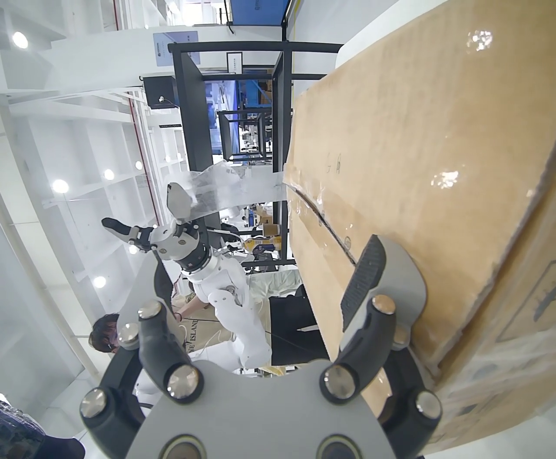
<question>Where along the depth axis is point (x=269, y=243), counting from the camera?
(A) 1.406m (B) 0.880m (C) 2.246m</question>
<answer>B</answer>
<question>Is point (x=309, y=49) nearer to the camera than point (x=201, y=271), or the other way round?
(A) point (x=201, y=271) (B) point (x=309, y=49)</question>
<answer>A</answer>
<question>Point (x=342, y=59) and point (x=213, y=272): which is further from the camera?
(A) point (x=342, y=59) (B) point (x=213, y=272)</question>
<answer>A</answer>
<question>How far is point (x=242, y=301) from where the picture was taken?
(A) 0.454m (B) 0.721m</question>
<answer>A</answer>
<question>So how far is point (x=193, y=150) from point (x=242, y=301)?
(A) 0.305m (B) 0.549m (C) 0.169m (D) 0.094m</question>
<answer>B</answer>
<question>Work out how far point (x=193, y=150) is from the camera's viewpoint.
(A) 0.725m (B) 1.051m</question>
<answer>A</answer>
